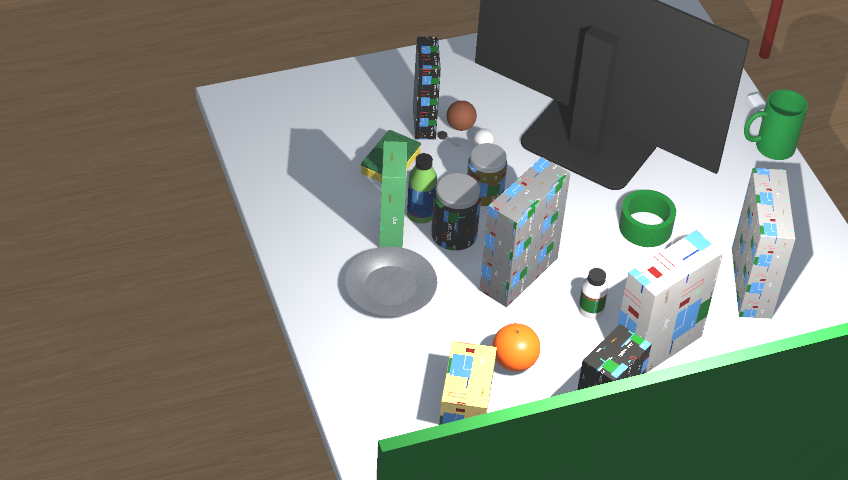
(1) How far is the box located at <763, 243> from where the picture was taken?
A) 5.3 ft B) 17.6 ft C) 9.7 ft
Solution: C)
(2) what is distance of the point at <183, 472> to the camera
A) 8.1 ft B) 12.1 ft
Solution: B)
(3) How far off is the charger located at <756, 103> from whoever took this picture?
A) 17.3 ft B) 7.3 ft C) 11.2 ft D) 26.6 ft
Solution: C)
(4) how far behind the jar located at <456, 212>, depth-wise, is the point at <230, 194>?
A) 3.7 ft B) 1.1 ft C) 2.0 ft
Solution: A)
(5) Please compute the straight-line distance between the charger located at <756, 103> and the jar located at <456, 212>.
A) 4.2 ft B) 2.3 ft
Solution: B)
(6) What's the camera's distance to the plate located at <391, 281>?
A) 3.4 ft B) 10.2 ft C) 17.7 ft D) 5.8 ft
Solution: B)
(7) Could you estimate how far the point at <609, 60> is from the camera?
A) 6.0 ft B) 10.3 ft C) 17.7 ft
Solution: B)
